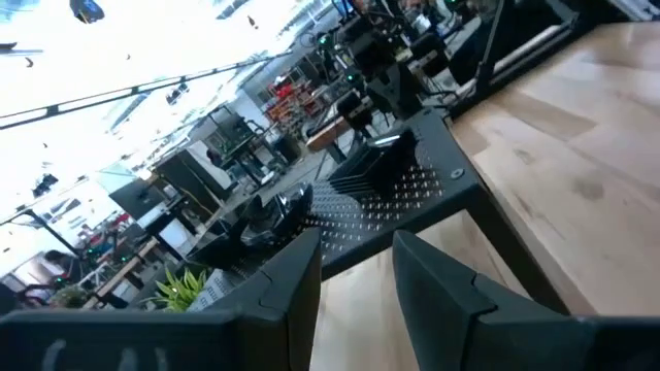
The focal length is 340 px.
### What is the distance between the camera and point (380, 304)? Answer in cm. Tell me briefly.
In this image, the depth of point (380, 304) is roughly 37.5 cm.

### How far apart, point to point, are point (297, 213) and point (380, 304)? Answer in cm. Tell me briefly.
The real-world distance between point (297, 213) and point (380, 304) is approximately 14.3 cm.

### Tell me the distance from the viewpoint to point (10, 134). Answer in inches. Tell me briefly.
Along the camera's viewing axis, point (10, 134) is 135.8 in out.

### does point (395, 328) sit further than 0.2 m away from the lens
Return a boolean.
true

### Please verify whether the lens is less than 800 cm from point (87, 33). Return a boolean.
true

